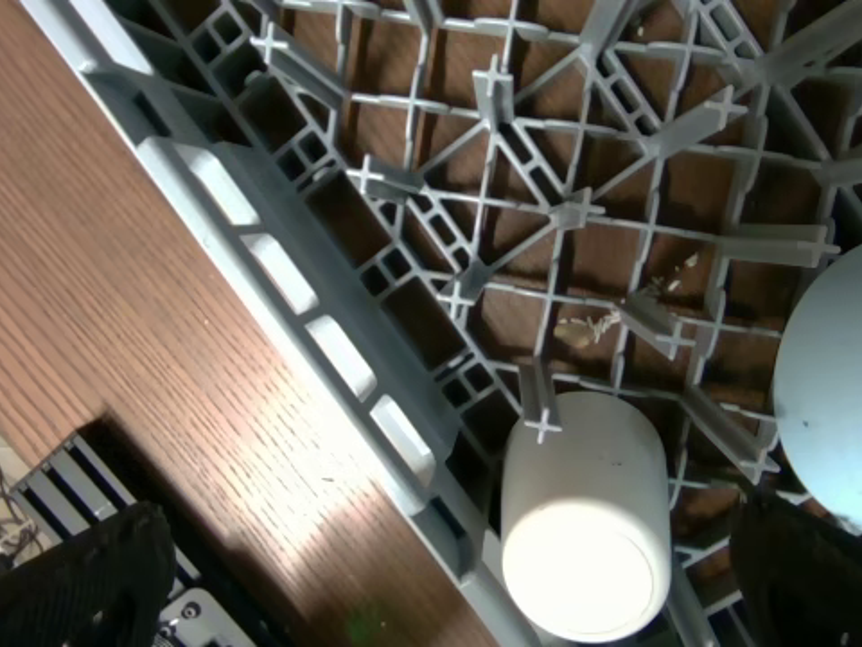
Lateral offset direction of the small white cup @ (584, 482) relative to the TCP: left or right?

right

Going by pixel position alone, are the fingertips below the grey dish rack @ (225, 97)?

yes

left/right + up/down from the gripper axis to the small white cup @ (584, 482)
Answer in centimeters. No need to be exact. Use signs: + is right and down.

(5, 7)

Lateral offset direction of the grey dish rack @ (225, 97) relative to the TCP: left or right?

left

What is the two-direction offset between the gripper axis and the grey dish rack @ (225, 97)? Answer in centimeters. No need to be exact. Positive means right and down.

(-10, -5)

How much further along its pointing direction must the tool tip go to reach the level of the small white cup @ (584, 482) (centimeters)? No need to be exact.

9

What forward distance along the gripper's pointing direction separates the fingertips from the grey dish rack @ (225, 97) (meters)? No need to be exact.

0.22

